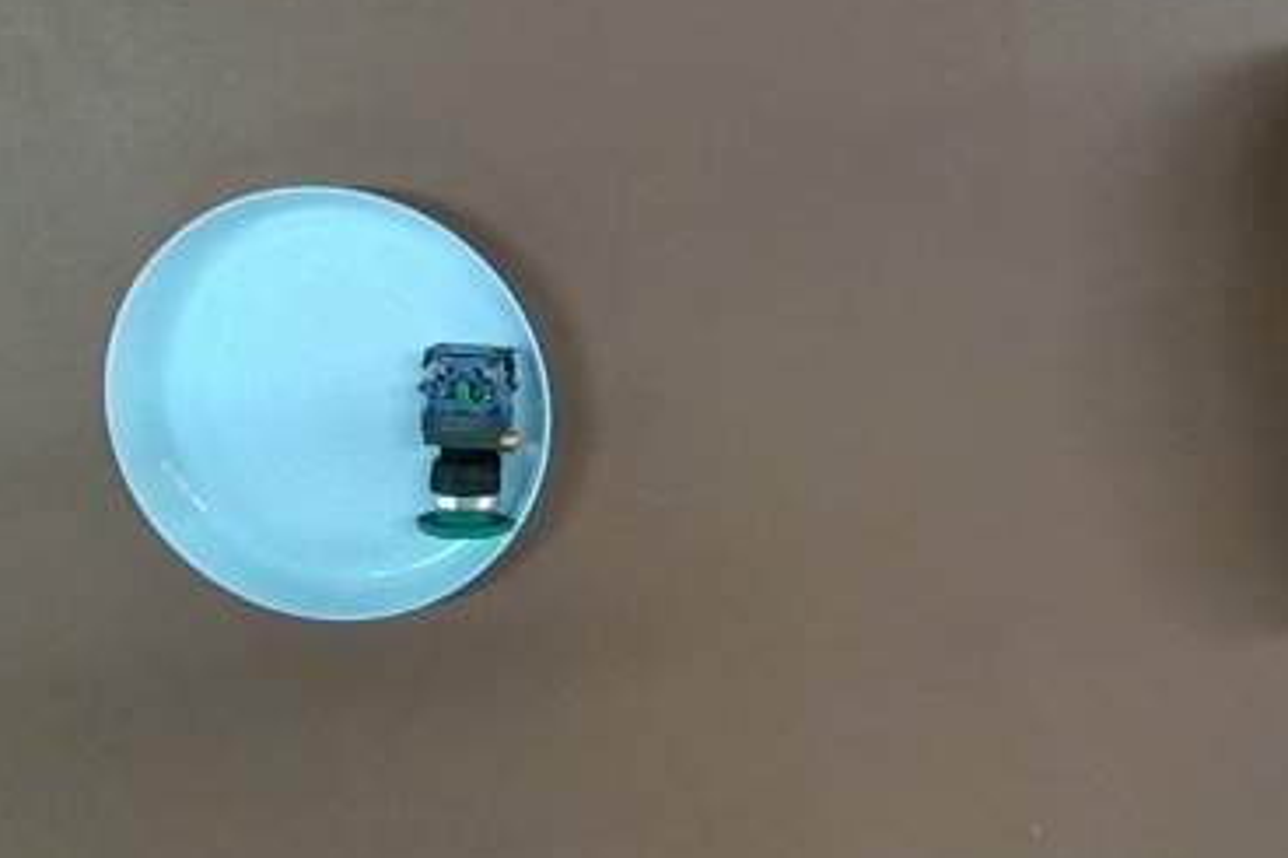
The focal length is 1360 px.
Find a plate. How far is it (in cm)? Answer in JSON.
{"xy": [271, 330], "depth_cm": 57.1}
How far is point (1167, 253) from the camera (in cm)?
57.2
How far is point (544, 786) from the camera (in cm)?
62.1
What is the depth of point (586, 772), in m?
0.620
